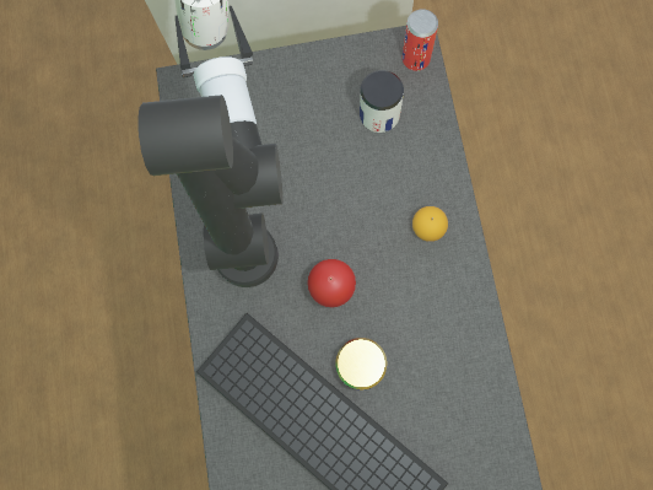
what is distance of the can near (361, 364) to the camera
a. 1.82 meters b. 1.20 meters
b. 1.20 meters
Between the can near (361, 364) and the keyboard near (322, 427), how far is it?
a. 0.12 meters b. 0.08 meters
a. 0.12 meters
What is the direct line distance between pixel (354, 286) and pixel (518, 192)?
a. 0.67 meters b. 1.57 meters c. 1.03 meters
c. 1.03 meters
how far away is pixel (354, 286) from the camera in this shot
a. 1.21 meters b. 1.80 meters
a. 1.21 meters
